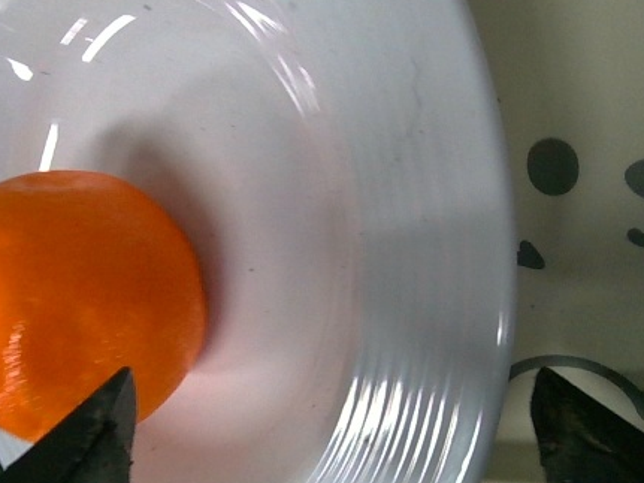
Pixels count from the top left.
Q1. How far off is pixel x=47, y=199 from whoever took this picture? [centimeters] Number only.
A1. 14.1

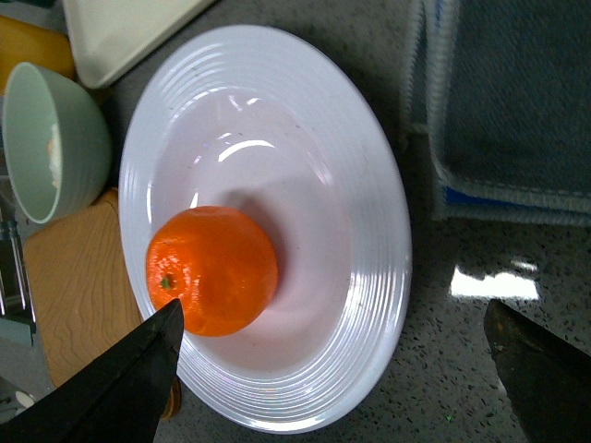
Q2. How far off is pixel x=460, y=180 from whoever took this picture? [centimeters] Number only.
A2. 14.3

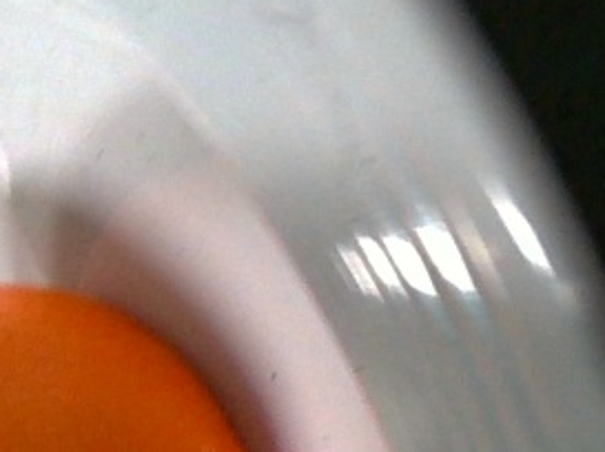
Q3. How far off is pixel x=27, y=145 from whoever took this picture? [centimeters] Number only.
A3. 14.6

